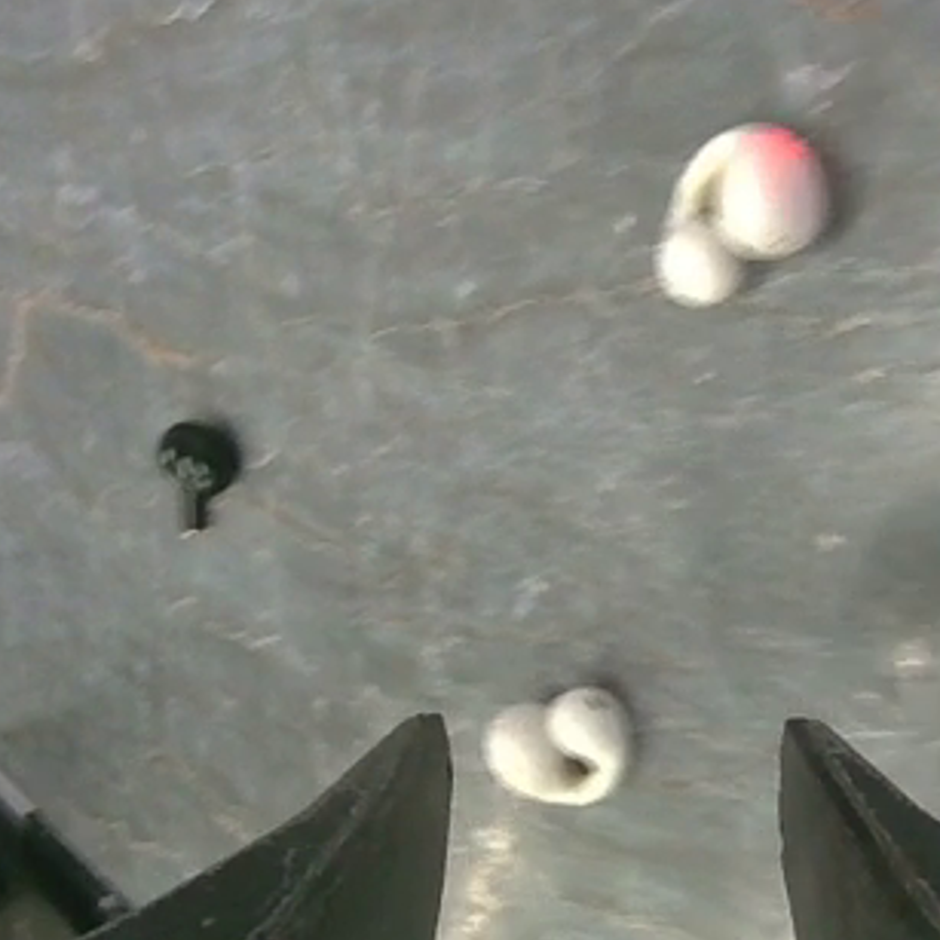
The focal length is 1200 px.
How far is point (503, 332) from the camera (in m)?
0.221
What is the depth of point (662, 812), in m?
0.225
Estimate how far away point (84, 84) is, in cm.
28.3
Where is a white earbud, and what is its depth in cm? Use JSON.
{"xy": [558, 751], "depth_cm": 23.0}
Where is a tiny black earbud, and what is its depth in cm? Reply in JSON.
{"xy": [197, 451], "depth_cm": 27.6}
